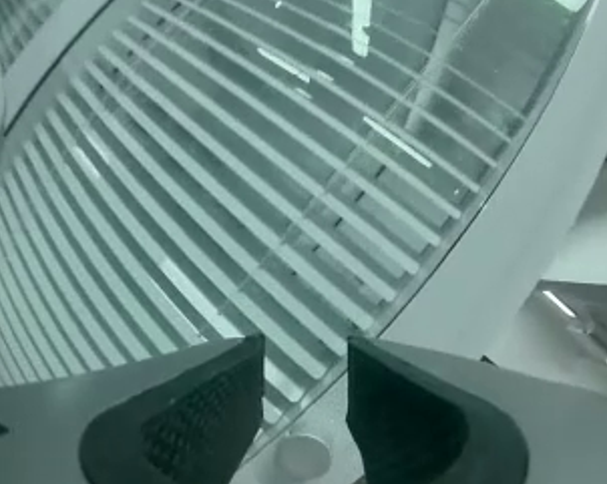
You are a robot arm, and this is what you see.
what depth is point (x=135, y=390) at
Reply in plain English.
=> From where the picture was taken, point (x=135, y=390) is about 2.7 inches away.
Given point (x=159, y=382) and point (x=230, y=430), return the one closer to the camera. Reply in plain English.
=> Comparing point (x=159, y=382) and point (x=230, y=430), the smaller distance from the camera belongs to point (x=159, y=382).
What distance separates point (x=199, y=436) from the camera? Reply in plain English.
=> From the look of it, point (x=199, y=436) is 3.3 inches from the camera.
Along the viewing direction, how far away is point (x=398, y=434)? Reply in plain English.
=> The distance between the lens and point (x=398, y=434) is 3.7 inches.
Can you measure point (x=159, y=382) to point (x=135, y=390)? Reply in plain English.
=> The 3D distance between point (x=159, y=382) and point (x=135, y=390) comes to 0.3 inches.
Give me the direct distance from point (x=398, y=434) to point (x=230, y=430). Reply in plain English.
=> Measured in 3D, the distance from point (x=398, y=434) to point (x=230, y=430) is 2.2 inches.
